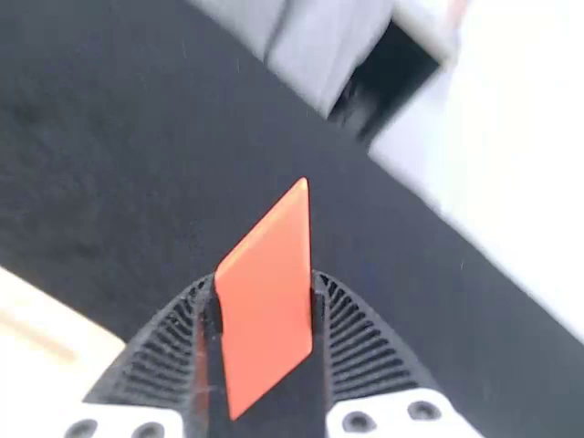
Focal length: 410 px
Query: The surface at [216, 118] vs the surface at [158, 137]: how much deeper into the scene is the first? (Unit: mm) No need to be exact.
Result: 35
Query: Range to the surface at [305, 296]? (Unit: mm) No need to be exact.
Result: 126
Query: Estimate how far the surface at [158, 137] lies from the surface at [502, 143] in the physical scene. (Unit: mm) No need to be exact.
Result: 822
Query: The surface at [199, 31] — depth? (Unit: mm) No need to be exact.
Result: 269
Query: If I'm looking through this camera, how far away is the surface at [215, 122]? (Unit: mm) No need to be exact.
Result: 228
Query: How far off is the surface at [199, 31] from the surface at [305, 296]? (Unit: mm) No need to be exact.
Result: 216
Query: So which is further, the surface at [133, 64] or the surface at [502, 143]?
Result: surface at [502, 143]
